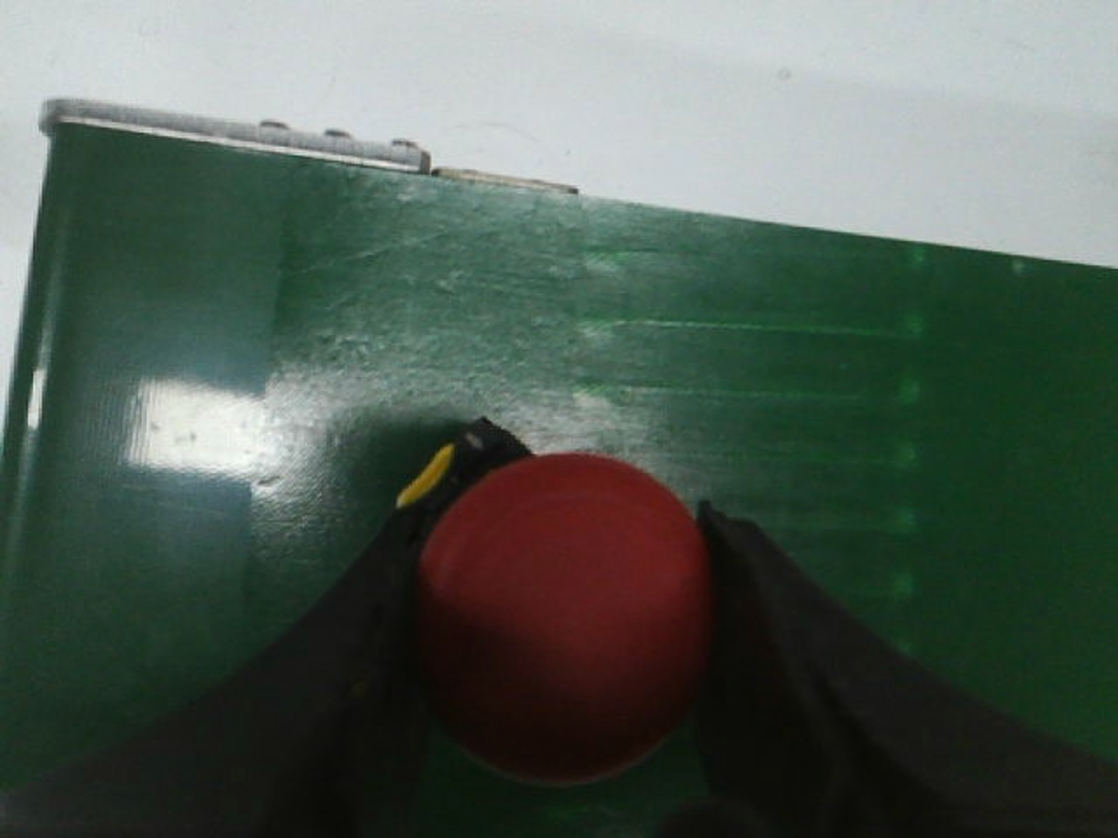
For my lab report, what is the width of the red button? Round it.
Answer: 0.04 metres.
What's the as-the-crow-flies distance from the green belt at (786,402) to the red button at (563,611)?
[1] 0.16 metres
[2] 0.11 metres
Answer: [2] 0.11 metres
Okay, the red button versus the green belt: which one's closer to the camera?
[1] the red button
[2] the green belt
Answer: [1] the red button
